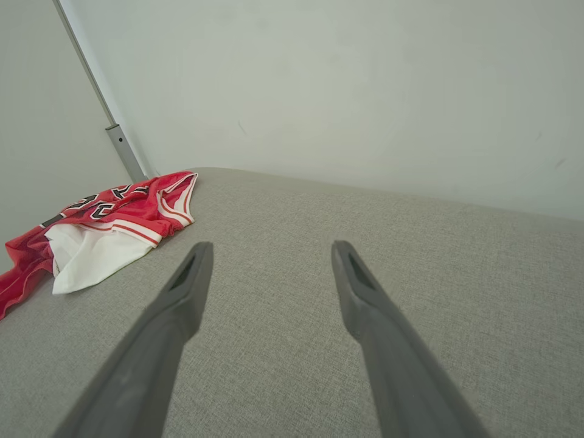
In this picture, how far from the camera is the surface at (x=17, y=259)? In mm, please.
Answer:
326 mm
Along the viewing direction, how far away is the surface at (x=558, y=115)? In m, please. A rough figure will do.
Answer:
0.36 m
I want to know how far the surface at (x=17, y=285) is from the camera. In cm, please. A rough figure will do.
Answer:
32 cm
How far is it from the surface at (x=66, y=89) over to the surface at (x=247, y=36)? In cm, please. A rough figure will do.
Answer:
59 cm
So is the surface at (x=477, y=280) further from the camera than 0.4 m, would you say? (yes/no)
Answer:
no
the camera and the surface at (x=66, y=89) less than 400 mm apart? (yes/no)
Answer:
no
